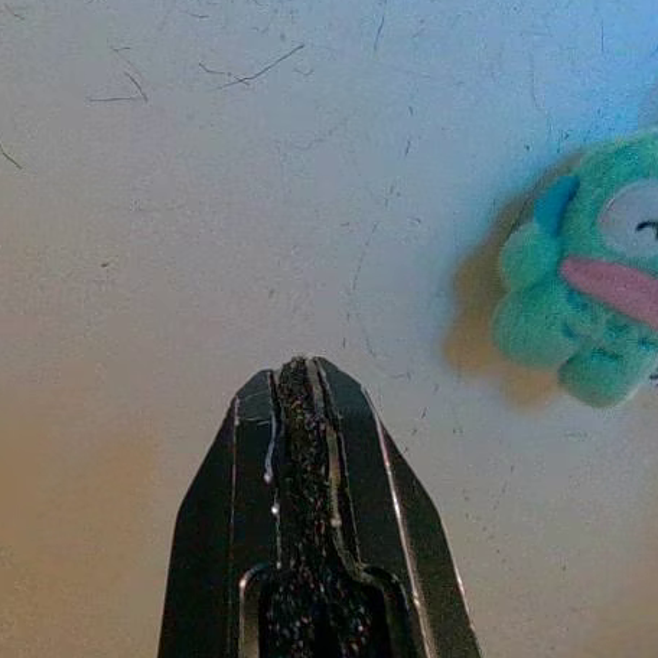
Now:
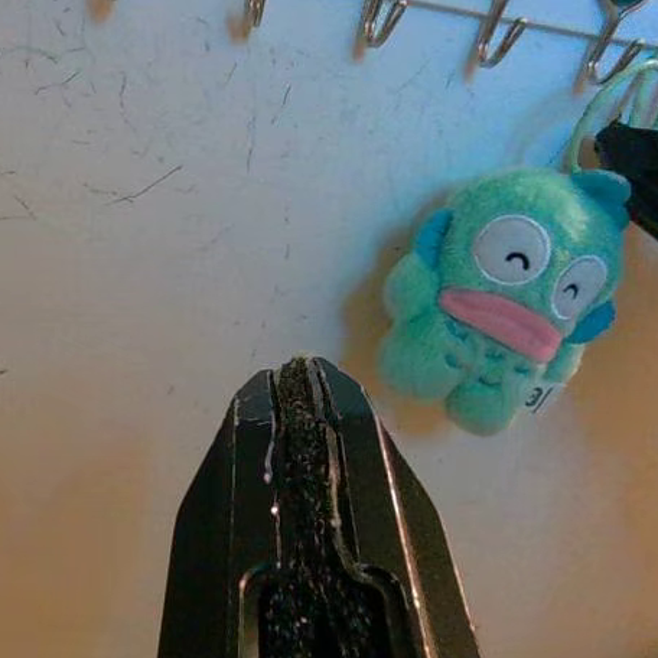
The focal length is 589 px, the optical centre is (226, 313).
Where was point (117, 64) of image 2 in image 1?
out of view
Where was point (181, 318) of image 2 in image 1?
[288, 216]
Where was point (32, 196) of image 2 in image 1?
[145, 75]
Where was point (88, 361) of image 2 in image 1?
[190, 258]
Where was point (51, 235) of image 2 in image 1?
[162, 120]
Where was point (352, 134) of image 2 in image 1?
[494, 12]
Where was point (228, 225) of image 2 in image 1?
[347, 115]
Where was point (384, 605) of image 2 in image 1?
on the gripper
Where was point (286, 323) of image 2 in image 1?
[399, 228]
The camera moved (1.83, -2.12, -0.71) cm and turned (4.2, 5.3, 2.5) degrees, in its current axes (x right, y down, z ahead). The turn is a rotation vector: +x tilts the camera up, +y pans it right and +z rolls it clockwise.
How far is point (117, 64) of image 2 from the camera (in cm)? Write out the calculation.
Same point in image 1: out of view, so can't triangulate
Depth: about 17.7 cm
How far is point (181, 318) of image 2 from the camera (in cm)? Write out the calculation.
Same point in image 1: (288, 216)
Lens distortion: small
Without the rotation = (288, 216) rotated by (-4.2, -5.3, -2.5) degrees = (230, 259)
Parallax in y = 259 - 318 = -59 px
Pixels from centre = 259 - 313 = -54 px
Depth = (focal length * move down - pixels from centre * move ahead) / parallax = (589 * (-2.12) - (-54) * (-0.71)) / (-59) = (-1248.68 - 38.34) / (-59) = -1287.02 / (-59) = 21.8 cm
